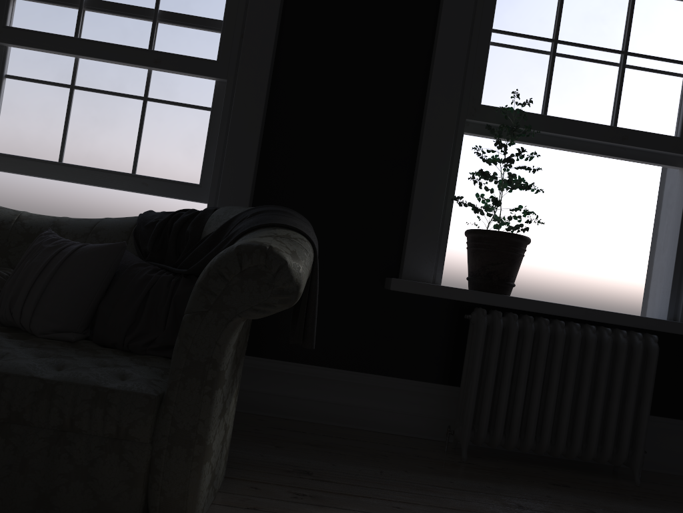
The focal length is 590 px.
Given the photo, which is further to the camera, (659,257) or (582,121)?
(659,257)

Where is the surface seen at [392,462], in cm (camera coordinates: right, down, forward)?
(25, 97, 294)

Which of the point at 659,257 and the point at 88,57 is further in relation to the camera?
the point at 659,257

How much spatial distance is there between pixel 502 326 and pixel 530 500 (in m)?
0.89

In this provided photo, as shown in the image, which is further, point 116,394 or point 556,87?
point 556,87

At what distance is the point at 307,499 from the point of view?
2301mm

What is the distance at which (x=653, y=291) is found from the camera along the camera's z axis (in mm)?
3850

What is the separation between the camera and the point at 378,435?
3.42 meters

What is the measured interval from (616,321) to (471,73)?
5.39 ft

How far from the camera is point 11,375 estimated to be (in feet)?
6.08

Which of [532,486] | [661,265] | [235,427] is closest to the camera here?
[532,486]

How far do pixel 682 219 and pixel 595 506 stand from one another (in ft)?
5.92

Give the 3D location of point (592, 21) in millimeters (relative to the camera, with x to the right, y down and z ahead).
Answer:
(1500, -1471, 3532)

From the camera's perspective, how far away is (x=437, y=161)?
11.3 ft

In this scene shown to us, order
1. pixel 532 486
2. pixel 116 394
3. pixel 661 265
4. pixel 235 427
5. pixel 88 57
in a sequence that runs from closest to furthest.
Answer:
pixel 116 394, pixel 532 486, pixel 235 427, pixel 88 57, pixel 661 265

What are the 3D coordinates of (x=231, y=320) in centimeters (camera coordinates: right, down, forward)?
(-34, 16, 185)

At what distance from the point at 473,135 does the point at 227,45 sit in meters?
1.54

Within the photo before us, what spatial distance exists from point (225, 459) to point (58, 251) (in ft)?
3.70

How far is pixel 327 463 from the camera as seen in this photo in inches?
109

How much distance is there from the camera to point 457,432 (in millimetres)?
3260

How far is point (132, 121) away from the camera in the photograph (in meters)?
3.48

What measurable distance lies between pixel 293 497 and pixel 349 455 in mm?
686

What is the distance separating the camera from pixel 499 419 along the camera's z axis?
125 inches
